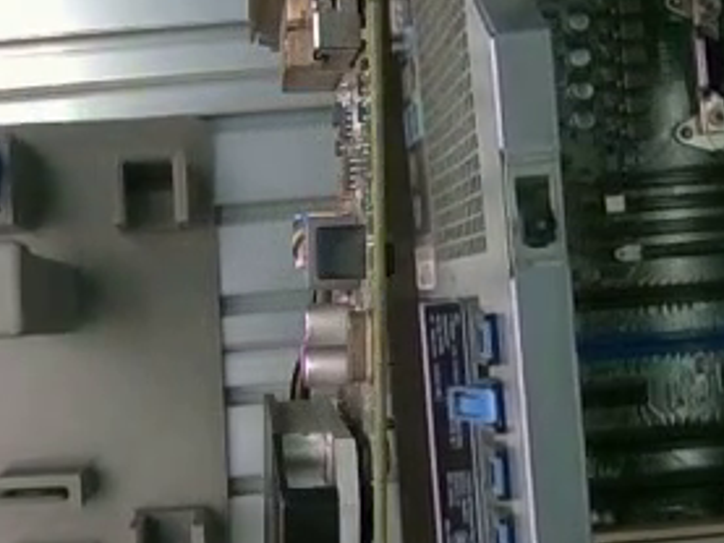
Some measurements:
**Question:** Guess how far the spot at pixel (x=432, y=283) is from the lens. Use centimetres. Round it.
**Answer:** Maybe 41 cm.

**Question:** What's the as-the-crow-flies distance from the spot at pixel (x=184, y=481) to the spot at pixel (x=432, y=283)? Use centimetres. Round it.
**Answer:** Best guess: 14 cm.

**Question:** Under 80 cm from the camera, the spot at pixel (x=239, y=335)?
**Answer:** yes

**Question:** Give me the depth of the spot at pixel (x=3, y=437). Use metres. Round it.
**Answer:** I'd estimate 0.43 m.

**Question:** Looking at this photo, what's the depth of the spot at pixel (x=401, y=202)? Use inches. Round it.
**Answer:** That's 17 in.

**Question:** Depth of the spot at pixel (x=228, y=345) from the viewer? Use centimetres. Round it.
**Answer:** Depth: 45 cm.

